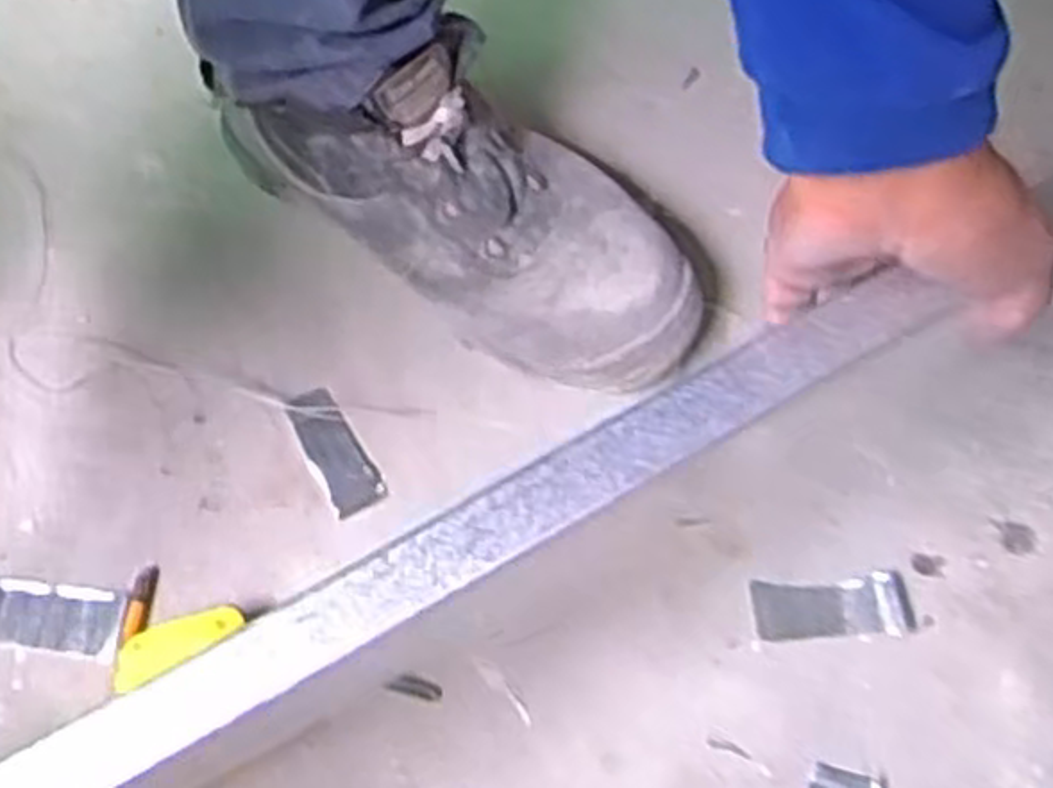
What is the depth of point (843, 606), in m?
0.64
